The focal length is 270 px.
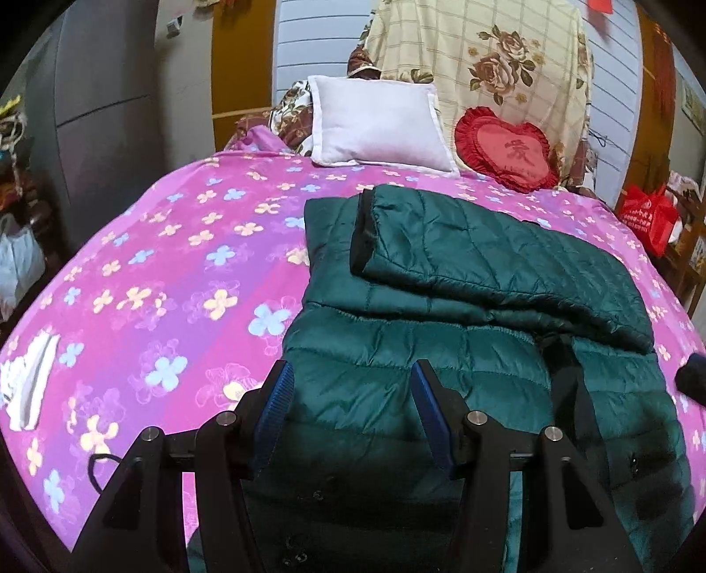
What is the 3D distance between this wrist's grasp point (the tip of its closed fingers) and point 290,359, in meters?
0.055

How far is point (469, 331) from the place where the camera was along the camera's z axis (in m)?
0.196

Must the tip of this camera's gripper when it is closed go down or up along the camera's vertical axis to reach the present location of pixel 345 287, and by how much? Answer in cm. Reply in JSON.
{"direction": "up", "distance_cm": 4.1}

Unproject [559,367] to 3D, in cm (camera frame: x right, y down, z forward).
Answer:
(17.0, 5.9, 17.1)

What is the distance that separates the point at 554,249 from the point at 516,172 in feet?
2.479

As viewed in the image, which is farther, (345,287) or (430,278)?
(345,287)

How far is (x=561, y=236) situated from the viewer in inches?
10.55

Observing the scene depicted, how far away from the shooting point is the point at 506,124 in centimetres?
77.3

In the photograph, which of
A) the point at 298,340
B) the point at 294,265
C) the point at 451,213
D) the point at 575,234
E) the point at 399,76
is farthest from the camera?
the point at 399,76

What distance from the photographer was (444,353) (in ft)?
0.579

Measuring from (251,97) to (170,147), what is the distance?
62.5 centimetres

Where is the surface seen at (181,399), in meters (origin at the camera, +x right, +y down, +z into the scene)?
(-0.133, 0.079, 0.168)

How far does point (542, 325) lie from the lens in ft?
0.636

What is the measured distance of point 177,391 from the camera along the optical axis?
0.172m

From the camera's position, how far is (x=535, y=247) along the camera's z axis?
0.749ft

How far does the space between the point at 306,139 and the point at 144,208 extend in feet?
1.739

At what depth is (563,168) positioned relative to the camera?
74.2 cm

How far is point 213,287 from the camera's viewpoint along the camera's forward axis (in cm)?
26.6

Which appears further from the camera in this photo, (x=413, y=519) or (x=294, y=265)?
(x=294, y=265)

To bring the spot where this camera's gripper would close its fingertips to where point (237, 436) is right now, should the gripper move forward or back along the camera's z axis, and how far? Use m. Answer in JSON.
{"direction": "back", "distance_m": 0.060}

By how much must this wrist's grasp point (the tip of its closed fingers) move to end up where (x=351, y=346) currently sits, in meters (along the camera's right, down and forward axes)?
(-0.001, -0.001, 0.048)

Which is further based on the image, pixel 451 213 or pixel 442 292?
pixel 451 213

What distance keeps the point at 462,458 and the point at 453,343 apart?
0.127 metres

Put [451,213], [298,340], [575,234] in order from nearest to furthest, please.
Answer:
[298,340]
[451,213]
[575,234]

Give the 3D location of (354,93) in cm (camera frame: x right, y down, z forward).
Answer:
(0.3, -59.7, 64.0)

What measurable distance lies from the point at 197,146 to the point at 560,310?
1.611 m

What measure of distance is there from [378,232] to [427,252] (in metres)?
0.042
